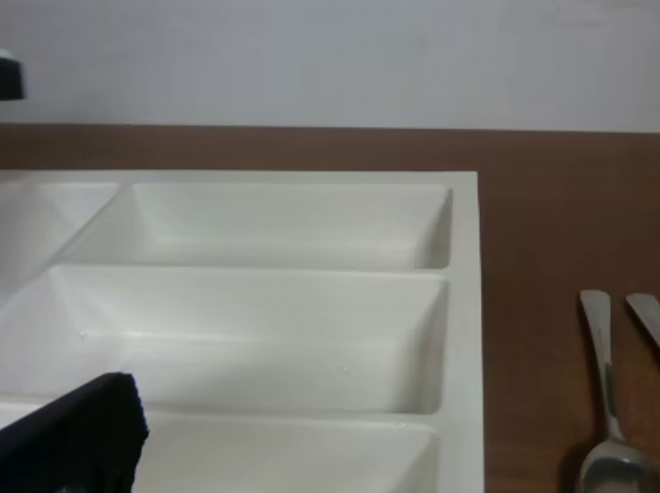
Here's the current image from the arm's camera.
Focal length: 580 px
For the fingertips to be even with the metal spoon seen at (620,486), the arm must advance 0.108 m.
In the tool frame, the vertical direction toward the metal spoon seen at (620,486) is down.
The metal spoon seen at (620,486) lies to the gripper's right.
